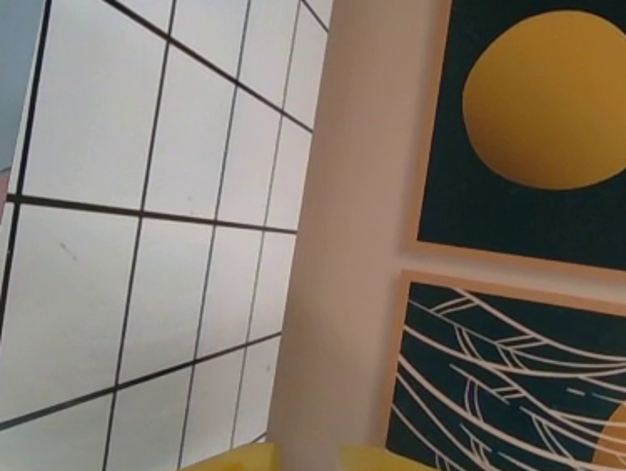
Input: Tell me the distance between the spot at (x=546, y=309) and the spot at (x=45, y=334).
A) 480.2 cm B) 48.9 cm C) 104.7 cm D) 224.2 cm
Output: B)
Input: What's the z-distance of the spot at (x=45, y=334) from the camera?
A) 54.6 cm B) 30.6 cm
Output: B)
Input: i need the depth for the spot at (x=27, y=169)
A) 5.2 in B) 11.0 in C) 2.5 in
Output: B)
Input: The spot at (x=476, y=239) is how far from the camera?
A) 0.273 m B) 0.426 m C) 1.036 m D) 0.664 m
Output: D)
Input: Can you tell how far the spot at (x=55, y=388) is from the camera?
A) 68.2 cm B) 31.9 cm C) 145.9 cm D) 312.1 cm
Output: B)
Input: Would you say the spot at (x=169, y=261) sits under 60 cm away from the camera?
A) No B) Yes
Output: B)
